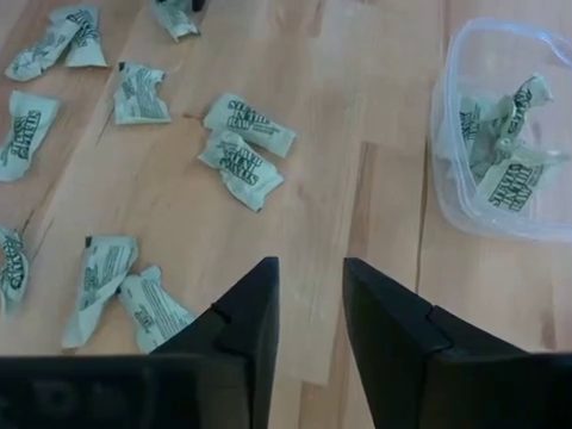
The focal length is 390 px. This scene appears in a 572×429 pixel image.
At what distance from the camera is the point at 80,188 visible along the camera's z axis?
0.23 metres

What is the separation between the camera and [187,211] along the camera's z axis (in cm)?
23.0

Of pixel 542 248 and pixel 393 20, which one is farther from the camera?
pixel 393 20

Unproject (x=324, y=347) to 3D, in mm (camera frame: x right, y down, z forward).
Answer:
(21, 72, 211)

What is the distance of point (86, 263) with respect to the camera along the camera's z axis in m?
0.21

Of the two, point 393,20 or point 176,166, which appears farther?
point 393,20

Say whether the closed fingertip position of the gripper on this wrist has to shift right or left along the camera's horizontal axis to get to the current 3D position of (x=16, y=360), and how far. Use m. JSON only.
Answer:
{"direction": "left", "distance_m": 0.035}

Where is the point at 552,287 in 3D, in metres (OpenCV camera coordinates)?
(0.163, 0.045, 0.239)

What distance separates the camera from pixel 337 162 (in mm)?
253

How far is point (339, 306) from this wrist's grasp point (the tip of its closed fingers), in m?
0.12

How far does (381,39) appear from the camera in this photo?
0.30m

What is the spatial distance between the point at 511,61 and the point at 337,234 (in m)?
0.21

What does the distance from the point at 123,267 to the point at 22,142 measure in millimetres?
100

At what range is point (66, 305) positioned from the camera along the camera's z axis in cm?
20.3

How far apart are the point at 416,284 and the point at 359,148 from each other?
9.4 centimetres

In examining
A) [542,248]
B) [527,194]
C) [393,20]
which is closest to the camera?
[527,194]

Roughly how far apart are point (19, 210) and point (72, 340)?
0.08 m

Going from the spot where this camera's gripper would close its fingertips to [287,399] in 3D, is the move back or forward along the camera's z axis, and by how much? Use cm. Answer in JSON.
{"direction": "forward", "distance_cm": 9.0}

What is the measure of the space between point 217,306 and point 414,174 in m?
0.21

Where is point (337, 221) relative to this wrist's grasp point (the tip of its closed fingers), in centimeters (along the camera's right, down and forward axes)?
(2.2, -1.4, 12.9)

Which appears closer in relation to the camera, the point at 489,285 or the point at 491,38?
the point at 489,285

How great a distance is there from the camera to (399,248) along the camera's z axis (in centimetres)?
23.7

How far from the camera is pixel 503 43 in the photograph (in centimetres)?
26.4

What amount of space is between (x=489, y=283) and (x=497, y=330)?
0.091 feet

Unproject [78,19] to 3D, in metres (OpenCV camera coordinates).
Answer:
(-0.141, -0.132, 0.260)

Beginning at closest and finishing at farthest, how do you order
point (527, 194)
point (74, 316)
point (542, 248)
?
point (74, 316)
point (527, 194)
point (542, 248)

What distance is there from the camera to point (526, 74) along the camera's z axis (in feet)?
0.98
